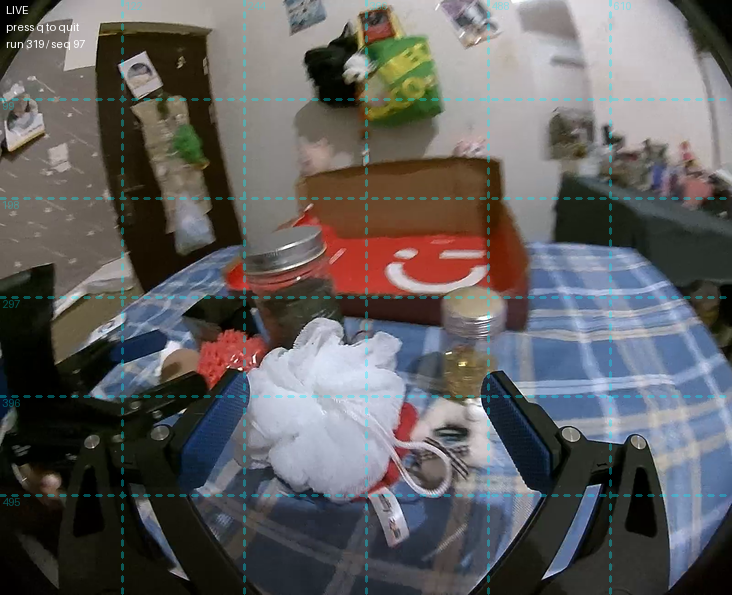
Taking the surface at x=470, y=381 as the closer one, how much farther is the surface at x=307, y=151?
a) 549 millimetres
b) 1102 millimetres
b)
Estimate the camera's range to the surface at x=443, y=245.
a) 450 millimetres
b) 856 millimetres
a)
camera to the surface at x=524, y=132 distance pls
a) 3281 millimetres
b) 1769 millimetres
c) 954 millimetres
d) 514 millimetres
c)
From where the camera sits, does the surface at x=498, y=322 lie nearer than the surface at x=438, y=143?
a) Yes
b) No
a)
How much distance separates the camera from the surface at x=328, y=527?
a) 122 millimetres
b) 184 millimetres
a)
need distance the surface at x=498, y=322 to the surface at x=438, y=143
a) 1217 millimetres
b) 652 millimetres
a)
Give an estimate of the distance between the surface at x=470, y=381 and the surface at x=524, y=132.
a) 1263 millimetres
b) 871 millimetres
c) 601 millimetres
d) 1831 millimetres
a)
